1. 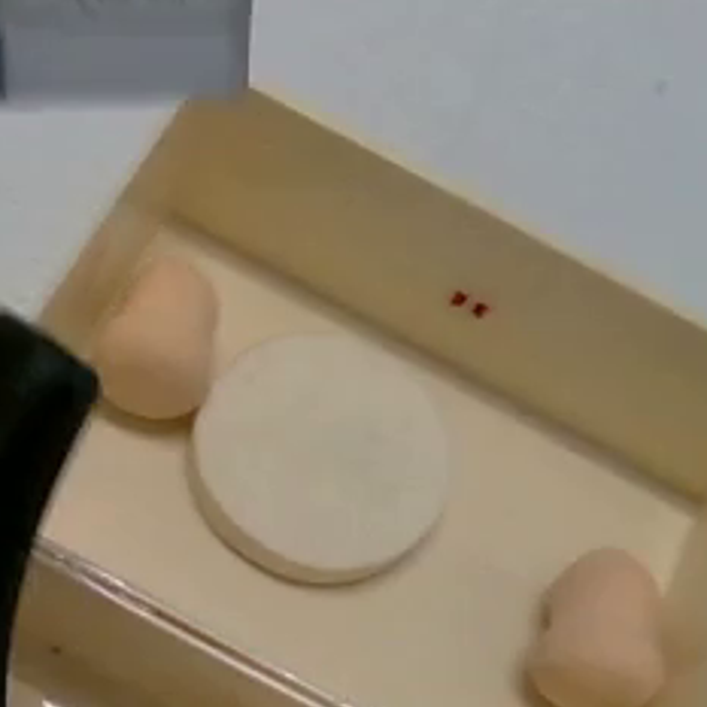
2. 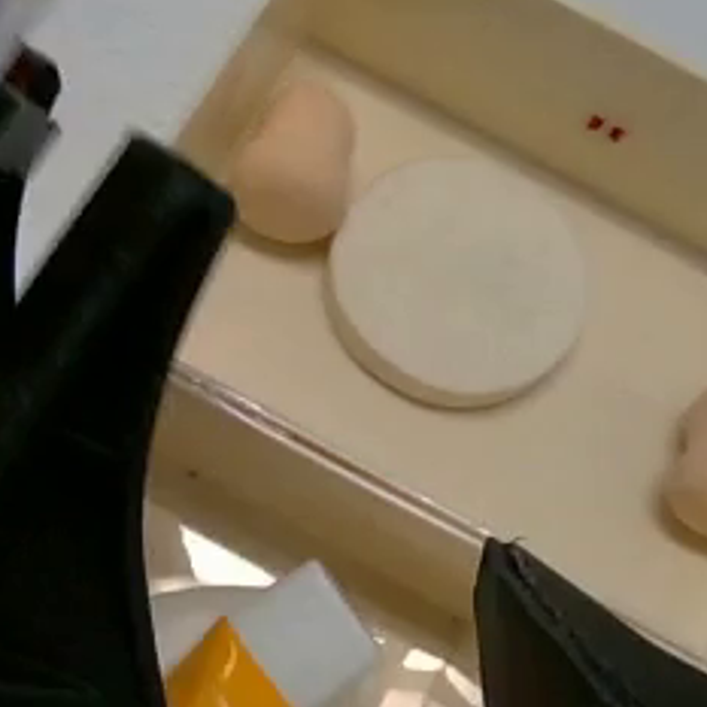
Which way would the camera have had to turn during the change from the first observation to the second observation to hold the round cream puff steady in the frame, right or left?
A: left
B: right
B: right
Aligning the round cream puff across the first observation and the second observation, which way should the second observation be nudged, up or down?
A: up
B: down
B: down
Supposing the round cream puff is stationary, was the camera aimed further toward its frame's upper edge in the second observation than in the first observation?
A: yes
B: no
B: no
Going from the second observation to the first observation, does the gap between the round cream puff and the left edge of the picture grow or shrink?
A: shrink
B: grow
A: shrink
